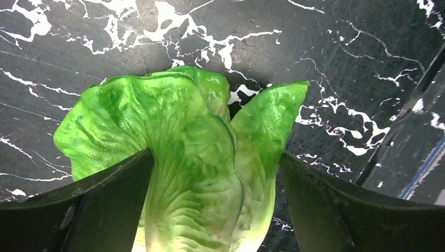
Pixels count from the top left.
Operator: How far are the spot at pixel 238,137 and the spot at pixel 411,216 from each other (metres)? Reply in plain English.
Robot: Looks like 0.098 metres.
Operator: From the camera's point of view, is the lettuce seen at 183,157 more than 0.21 metres away? Reply YES or NO.
Robot: NO
Operator: How far from the camera would you say the spot at pixel 139,47 is (metres)? Reply in plain English.
Robot: Maybe 0.163 metres.
Operator: How far are the lettuce seen at 183,157 and the spot at pixel 139,47 from each other (metres)? Reply in plain English.
Robot: Somewhere around 0.091 metres.
Operator: Between the spot at pixel 197,153 and the spot at pixel 268,170, what's the distance (metres)? Reply in plain English.
Robot: ~0.045 metres
Operator: Could you work out the distance between the spot at pixel 232,169 and the spot at pixel 312,177 (metres)? Reply in plain English.
Robot: Around 0.044 metres, point to point.
Operator: Relative to the spot at pixel 312,177, how far back does the spot at pixel 197,153 sit (metres)? Reply in plain English.
Robot: Approximately 0.028 metres.
Operator: Note to self: check how much farther the spot at pixel 238,137 is from the camera than the spot at pixel 411,216. Give it in metres. Reply in plain English.
Robot: Around 0.093 metres deeper.
